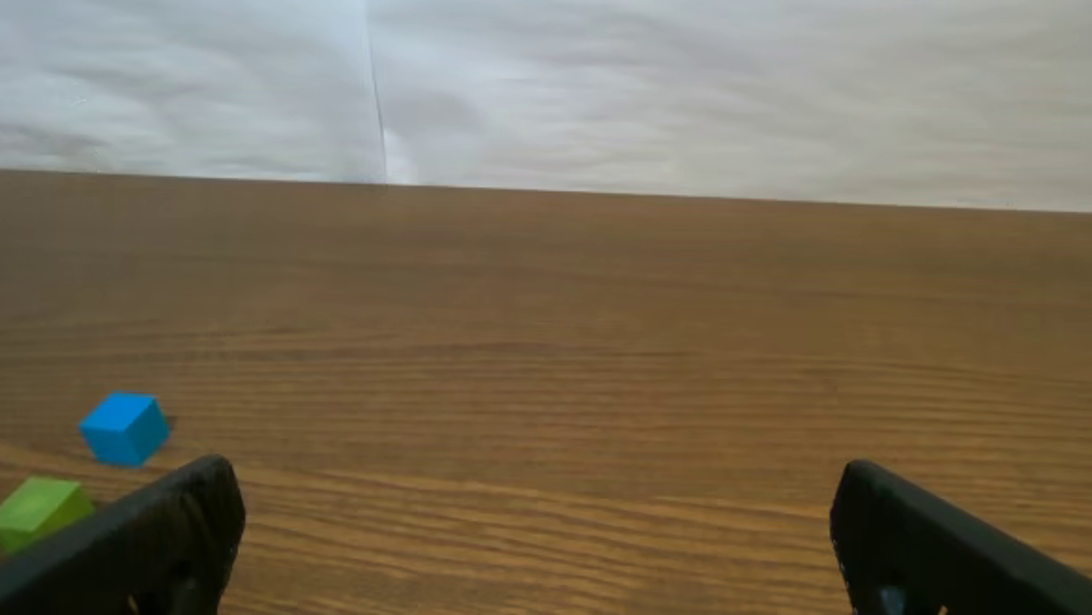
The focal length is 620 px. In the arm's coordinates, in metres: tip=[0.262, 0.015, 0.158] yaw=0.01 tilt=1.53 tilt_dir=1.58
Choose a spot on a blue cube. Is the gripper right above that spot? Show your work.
Blue cube: at (122, 426)
Where the gripper would land: below the picture
Error right in the picture ~ -0.218 m
Error up in the picture ~ 0.166 m
Picture right, in the arm's axes = (cos(yaw), sin(yaw)) = (cos(0.01), sin(0.01)) = (1.000, 0.010)
Picture up, in the arm's axes = (-sin(yaw), cos(yaw)) = (-0.010, 1.000)
Move = error right * picture right + error up * picture up = -0.218 * (1.000, 0.010) + 0.166 * (-0.010, 1.000) = (-0.220, 0.164) m
New position = tip + move = (0.262, 0.015) + (-0.220, 0.164) = (0.042, 0.179) m
Length of the move = sqrt((-0.220)**2 + 0.164**2) = 0.274 m
Lined up (within 0.02 m)? 0.274 >= 0.02, so no
